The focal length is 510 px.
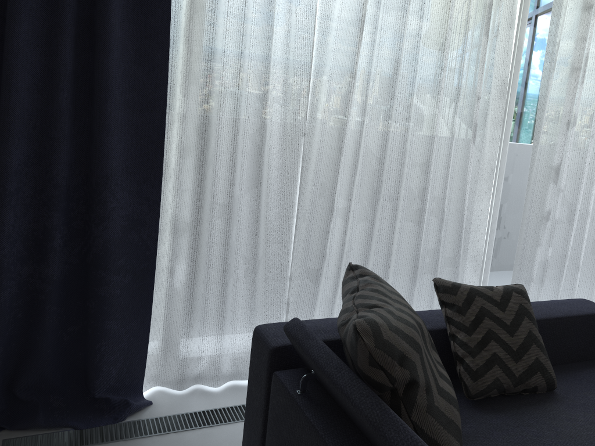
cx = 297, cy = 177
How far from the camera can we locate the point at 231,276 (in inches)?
85.9

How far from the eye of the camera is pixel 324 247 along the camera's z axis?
2287mm

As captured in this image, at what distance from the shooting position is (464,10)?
2446 millimetres

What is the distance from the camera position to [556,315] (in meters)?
2.09

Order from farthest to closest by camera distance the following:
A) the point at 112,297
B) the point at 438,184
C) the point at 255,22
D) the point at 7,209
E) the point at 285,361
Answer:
the point at 438,184 → the point at 255,22 → the point at 112,297 → the point at 7,209 → the point at 285,361

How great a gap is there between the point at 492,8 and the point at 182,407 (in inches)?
90.5

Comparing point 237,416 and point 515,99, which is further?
point 515,99

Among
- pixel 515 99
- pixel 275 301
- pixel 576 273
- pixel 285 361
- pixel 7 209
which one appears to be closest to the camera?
pixel 285 361

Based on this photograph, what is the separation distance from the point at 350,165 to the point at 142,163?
3.01 ft

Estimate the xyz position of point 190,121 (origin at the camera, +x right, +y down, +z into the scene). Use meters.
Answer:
(-0.42, -0.22, 2.02)

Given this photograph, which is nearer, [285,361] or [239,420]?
[285,361]

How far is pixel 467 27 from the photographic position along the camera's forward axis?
8.04ft

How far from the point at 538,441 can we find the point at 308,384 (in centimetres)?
69

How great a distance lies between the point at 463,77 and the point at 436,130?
0.33 metres

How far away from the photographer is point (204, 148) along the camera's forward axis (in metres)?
2.00

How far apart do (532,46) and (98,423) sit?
281 centimetres

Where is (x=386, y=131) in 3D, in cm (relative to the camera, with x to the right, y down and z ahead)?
(40, -21, 233)

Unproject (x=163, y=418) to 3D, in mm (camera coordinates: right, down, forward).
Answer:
(-512, 924, 1961)

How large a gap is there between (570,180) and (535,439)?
5.81ft

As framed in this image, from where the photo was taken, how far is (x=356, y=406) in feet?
3.74

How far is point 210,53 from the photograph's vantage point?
195 centimetres

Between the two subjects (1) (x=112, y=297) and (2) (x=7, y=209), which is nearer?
(2) (x=7, y=209)

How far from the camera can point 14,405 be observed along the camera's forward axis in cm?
187
